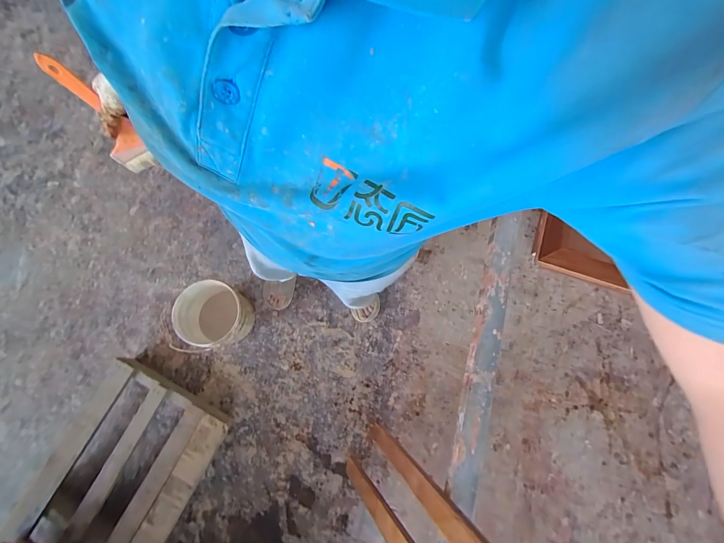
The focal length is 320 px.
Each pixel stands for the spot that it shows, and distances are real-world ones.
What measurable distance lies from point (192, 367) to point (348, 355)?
59.0 cm

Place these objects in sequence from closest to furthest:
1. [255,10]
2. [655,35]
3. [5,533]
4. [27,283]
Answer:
1. [655,35]
2. [255,10]
3. [5,533]
4. [27,283]

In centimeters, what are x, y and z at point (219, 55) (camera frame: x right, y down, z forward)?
(-7.1, -10.8, 16.0)

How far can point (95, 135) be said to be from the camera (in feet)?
4.895

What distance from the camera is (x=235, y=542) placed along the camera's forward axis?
1.079 meters

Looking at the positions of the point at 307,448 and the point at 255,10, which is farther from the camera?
the point at 307,448

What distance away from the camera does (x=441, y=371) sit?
3.980 ft

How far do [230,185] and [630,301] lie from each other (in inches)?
60.78

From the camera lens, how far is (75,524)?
0.978 metres

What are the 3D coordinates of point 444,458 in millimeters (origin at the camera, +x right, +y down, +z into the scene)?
(292, 660, 1135)

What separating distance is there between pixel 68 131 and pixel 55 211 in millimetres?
381

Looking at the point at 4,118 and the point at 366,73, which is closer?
the point at 366,73

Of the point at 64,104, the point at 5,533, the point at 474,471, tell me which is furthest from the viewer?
the point at 64,104

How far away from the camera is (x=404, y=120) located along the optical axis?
165 mm

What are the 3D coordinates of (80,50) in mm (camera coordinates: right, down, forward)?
(-1445, -1131, 1647)

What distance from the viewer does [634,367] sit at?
121.0 cm

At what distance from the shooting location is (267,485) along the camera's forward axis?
3.664 ft

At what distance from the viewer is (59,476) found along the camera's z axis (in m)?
1.014

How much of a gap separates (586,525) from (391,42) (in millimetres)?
1548

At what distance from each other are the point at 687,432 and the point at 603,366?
1.110 feet

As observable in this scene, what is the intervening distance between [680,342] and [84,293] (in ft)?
5.488

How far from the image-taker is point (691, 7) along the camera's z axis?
0.334 feet
